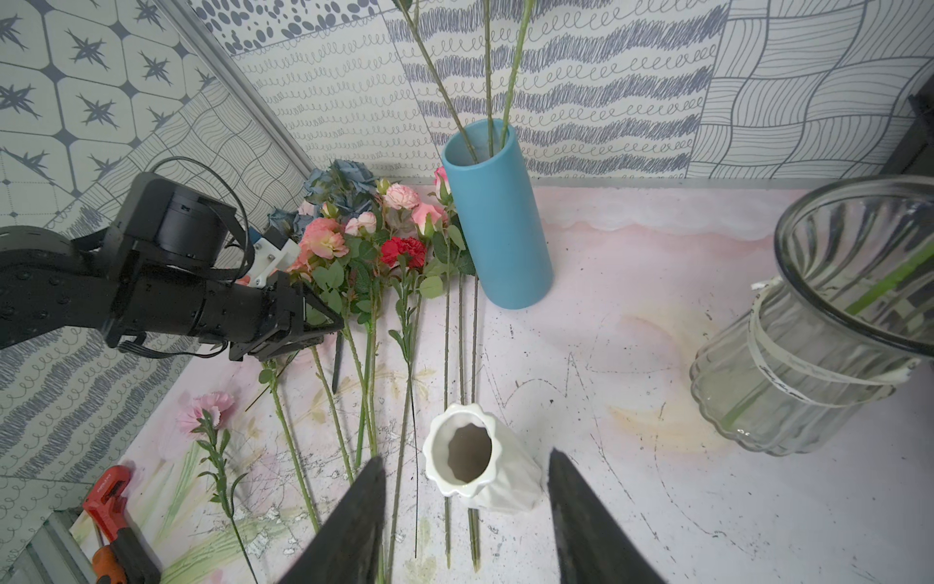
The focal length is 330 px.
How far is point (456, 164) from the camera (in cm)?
32.6
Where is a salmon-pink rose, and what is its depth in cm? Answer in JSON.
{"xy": [426, 213], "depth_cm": 53.1}
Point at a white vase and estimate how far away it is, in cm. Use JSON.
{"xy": [462, 455], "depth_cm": 22.6}
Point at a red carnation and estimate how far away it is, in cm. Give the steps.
Pixel: (406, 246)
Endpoints: (381, 251), (425, 253)
Size in pixels = √((425 − 381)² + (253 − 251)²) = 44 px
Real size ≈ 6.7 cm
Distance from the camera = focal length × real size ÷ size in pixels = 330 × 6.7 ÷ 44 = 50.2 cm
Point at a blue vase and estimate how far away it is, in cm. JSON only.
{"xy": [491, 187], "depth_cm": 29.8}
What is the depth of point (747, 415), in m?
0.257
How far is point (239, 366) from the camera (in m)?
0.560
